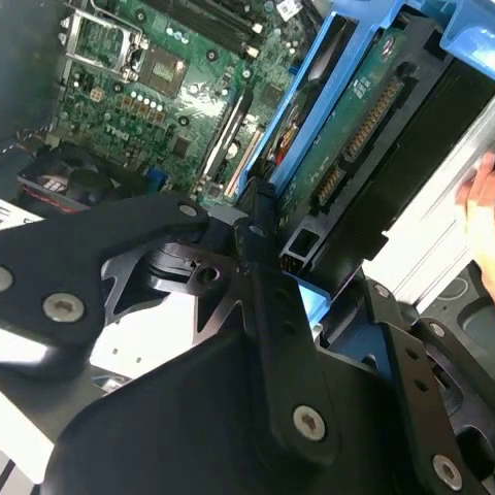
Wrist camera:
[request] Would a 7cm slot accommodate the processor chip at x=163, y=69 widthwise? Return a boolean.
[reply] true
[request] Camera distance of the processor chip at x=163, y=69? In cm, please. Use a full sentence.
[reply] The processor chip at x=163, y=69 appears at a camera distance of 41.5cm.
